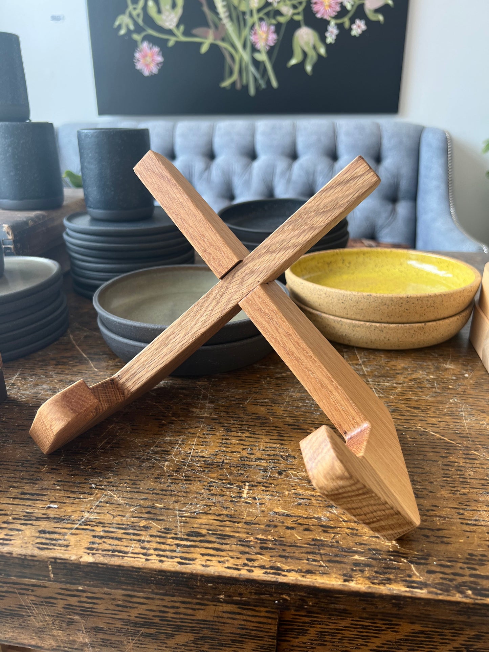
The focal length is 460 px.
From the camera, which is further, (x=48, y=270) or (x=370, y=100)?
(x=370, y=100)

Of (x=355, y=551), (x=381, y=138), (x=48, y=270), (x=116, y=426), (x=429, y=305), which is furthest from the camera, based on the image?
(x=381, y=138)

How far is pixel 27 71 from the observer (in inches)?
95.4

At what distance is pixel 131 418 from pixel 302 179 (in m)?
1.82

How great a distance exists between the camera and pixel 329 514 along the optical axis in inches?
13.7

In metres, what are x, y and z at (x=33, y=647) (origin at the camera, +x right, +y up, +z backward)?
(-0.17, -0.26, -0.38)

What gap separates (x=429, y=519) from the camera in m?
0.34

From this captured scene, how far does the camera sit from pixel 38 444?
406mm

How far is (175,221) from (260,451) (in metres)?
0.22

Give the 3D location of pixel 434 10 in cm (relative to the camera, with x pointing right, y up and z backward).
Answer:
(84, 139, -204)

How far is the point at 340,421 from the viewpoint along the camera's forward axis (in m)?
0.37

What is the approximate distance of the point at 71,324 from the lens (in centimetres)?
68

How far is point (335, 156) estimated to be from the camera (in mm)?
2086

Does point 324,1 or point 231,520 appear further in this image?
point 324,1

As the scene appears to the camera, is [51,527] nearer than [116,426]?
Yes

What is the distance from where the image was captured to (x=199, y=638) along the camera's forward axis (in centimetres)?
35

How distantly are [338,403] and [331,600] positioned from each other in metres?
0.14

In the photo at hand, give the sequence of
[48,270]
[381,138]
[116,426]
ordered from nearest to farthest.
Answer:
[116,426]
[48,270]
[381,138]

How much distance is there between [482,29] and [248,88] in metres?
1.06

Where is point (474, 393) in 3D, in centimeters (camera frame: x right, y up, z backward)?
(25, -7, -50)

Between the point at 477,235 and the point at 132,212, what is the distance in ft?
6.92

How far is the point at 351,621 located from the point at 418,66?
2.39 metres

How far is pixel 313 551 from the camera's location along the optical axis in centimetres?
31
